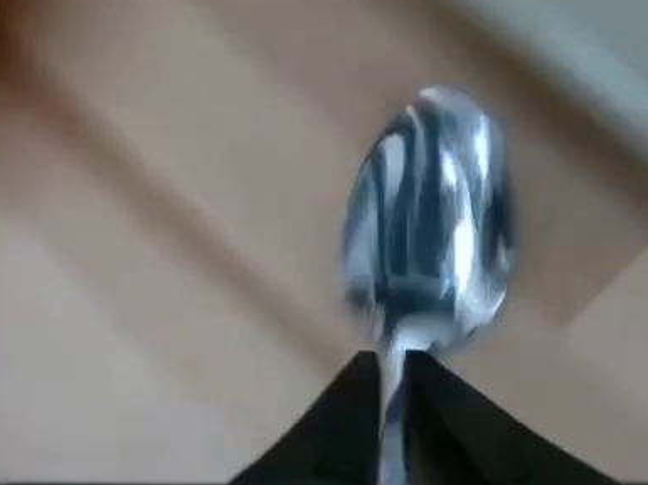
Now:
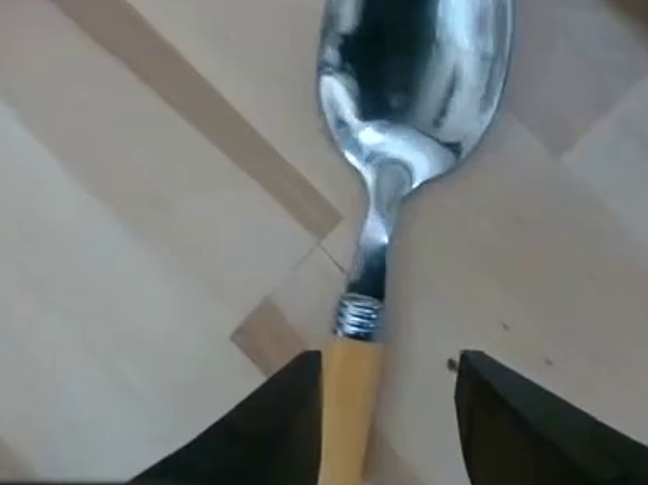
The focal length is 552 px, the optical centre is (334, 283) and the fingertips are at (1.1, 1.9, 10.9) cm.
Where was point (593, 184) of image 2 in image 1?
[595, 353]
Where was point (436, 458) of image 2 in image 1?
out of view
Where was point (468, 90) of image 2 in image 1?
[480, 272]
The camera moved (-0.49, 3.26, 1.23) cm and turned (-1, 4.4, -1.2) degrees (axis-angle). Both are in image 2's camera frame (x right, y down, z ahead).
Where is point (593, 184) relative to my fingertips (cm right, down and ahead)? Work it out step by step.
Match in image 1: (595, 353)
Lens distortion: small
Corrected for the turn = (595, 353) rotated by (1, -4.4, 1.2) degrees = (543, 346)
Disparity in y = 346 - 184 = 162 px
Pixels from centre = 346 - 283 = 63 px
Depth = (focal length * move down - pixels from centre * move ahead) / disparity = (552 * 3.26 - 63 * 1.23) / 162 = (1799.52 - 77.49) / 162 = 1722.03 / 162 = 10.6 cm
Right of the camera = (x - centre x) * depth / focal length = (593 - 334) * 10.6 / 552 = 5.0 cm
Down from the camera = (y - centre y) * depth / focal length = (184 - 283) * 10.6 / 552 = -1.9 cm
From the fingertips = (right, down, depth) - fingertips = (5.0, -1.9, 10.6) - (1.1, 1.9, 10.9) = (3.9, -3.8, -0.3) cm
Would the fingertips close on that exact spot? no
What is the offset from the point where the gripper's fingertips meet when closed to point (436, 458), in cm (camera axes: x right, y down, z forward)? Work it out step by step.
Match in image 1: out of view, so can't triangulate
Depth ≈ 11.8 cm
Right of the camera = (x - centre x) * depth / focal length = (436 - 334) * 11.8 / 552 = 2.2 cm
Down from the camera = (y - centre y) * depth / focal length = (458 - 283) * 11.8 / 552 = 3.7 cm
From the fingertips = (right, down, depth) - fingertips = (2.2, 3.7, 11.8) - (1.1, 1.9, 10.9) = (1.1, 1.8, 0.9) cm
Would the fingertips close on that exact spot? no
